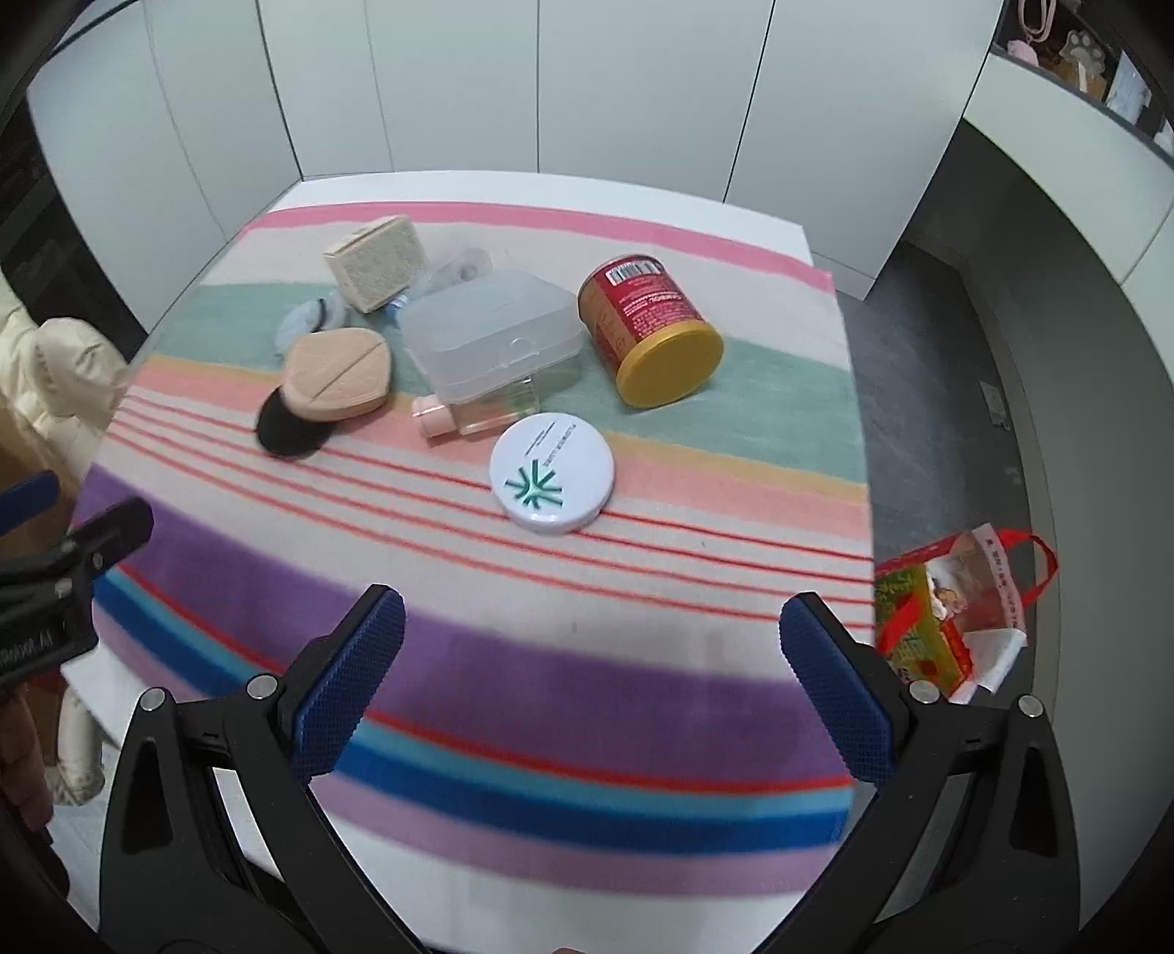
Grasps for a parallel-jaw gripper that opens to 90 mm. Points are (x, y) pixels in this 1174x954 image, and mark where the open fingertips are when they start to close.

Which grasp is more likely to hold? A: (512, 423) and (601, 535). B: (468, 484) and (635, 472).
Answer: B

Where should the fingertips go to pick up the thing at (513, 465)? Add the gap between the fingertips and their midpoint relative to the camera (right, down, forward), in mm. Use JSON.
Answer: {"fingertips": [[470, 482], [633, 474]], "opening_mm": 77, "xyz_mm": [-17, 8, 210]}

